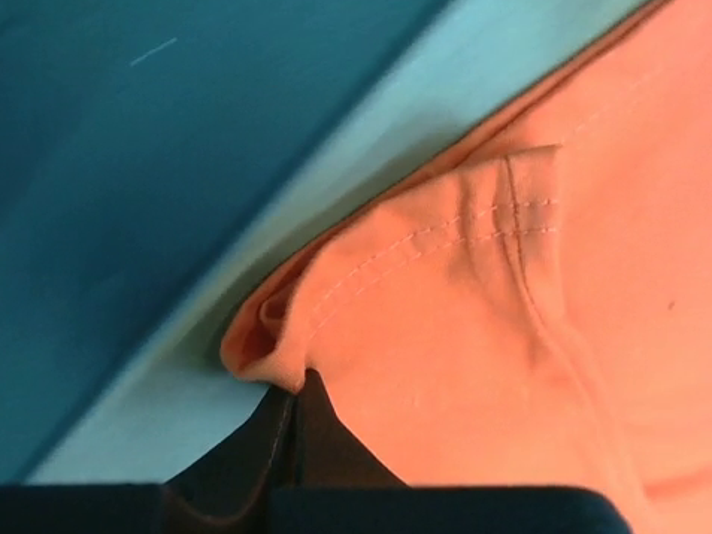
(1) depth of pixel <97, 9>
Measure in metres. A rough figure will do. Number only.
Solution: 0.10
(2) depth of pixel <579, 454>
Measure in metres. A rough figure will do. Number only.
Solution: 0.19
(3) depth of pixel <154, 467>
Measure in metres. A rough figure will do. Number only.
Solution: 0.14
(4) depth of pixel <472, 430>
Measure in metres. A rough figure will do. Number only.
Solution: 0.17
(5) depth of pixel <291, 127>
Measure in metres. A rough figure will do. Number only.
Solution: 0.12
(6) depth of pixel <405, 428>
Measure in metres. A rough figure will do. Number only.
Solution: 0.16
